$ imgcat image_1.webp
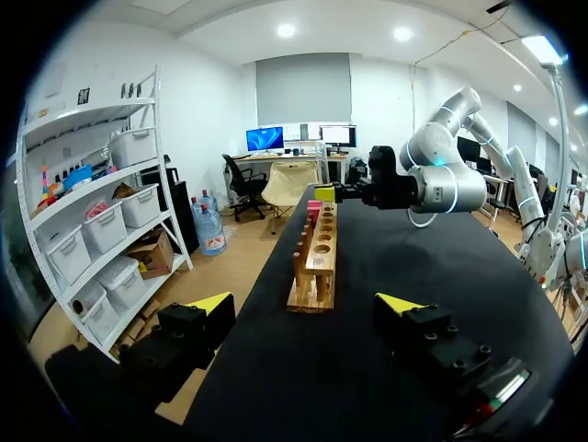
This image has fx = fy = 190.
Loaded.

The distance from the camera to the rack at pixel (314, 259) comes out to 0.25 m.
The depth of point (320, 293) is 0.26 m.
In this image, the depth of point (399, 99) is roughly 2.29 m.
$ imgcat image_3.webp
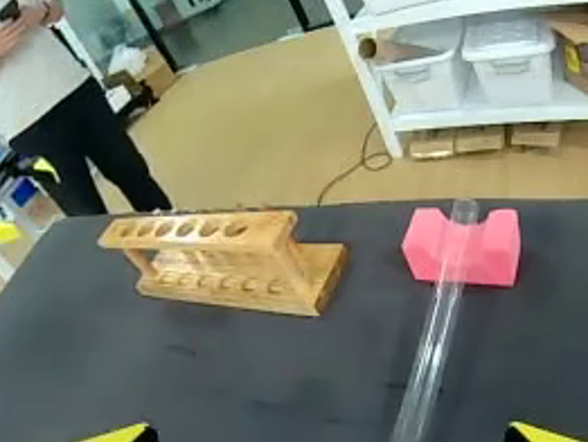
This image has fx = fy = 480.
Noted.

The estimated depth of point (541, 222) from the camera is 0.35 m.
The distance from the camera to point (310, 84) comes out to 2.76 m.
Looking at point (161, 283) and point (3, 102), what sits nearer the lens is point (161, 283).
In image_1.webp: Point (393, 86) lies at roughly 2.22 m from the camera.
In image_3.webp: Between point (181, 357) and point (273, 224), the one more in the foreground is point (273, 224).
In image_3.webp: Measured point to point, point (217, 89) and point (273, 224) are 3.35 m apart.
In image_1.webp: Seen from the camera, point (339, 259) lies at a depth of 0.38 m.
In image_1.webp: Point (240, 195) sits 2.25 m from the camera.
